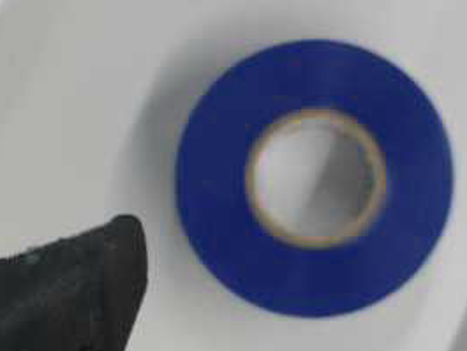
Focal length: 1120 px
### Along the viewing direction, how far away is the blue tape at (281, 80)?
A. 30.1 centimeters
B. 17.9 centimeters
A

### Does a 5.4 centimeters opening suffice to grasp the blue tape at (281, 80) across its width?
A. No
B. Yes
A

